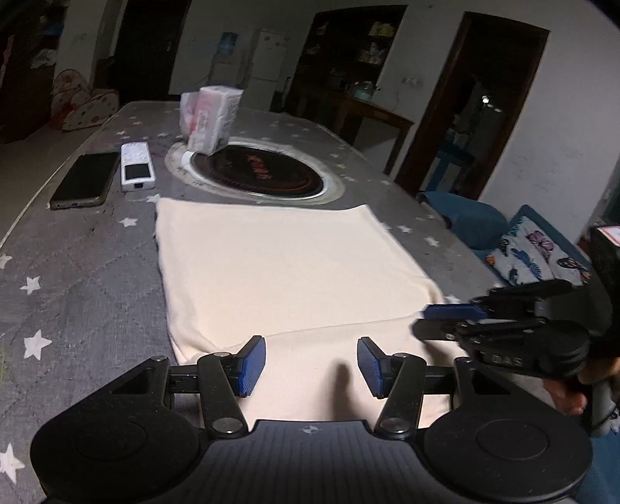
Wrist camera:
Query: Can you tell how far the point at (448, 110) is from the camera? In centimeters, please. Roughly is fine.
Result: Estimated at 209 centimeters.
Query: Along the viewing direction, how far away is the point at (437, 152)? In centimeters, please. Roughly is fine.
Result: 243 centimeters or so.
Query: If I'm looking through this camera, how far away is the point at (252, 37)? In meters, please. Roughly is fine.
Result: Roughly 3.27 meters.
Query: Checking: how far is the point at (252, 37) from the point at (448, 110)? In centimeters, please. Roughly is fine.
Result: Just about 328 centimeters.
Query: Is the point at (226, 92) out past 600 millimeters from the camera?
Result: No
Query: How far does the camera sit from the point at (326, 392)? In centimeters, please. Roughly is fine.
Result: 17 centimeters.
